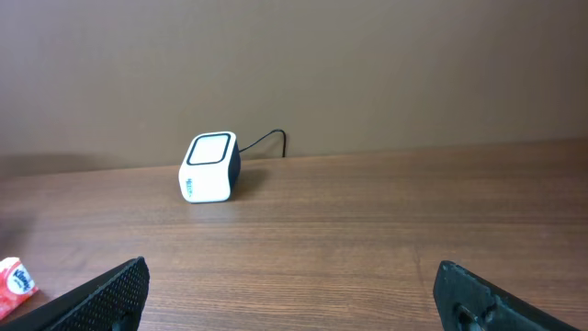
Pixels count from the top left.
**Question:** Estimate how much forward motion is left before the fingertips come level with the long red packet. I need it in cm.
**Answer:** 18.4

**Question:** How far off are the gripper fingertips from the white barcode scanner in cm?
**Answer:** 43.1

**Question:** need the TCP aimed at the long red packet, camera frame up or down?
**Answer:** down

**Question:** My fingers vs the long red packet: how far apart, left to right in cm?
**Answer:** left by 32.3

